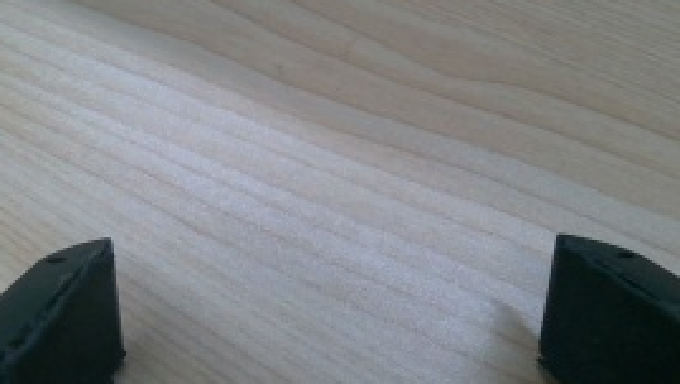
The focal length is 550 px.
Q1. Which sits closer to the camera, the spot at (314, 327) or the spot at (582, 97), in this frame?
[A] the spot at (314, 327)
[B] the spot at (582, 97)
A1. [A] the spot at (314, 327)

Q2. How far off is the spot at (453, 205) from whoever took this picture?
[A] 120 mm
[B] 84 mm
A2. [A] 120 mm

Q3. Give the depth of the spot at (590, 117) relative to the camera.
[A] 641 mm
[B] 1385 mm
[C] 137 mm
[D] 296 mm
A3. [C] 137 mm

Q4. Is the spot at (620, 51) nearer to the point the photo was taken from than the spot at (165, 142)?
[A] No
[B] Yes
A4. [A] No

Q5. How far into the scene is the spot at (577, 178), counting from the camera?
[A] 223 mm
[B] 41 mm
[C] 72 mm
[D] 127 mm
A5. [D] 127 mm

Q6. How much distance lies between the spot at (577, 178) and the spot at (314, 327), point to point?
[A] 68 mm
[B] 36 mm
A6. [A] 68 mm

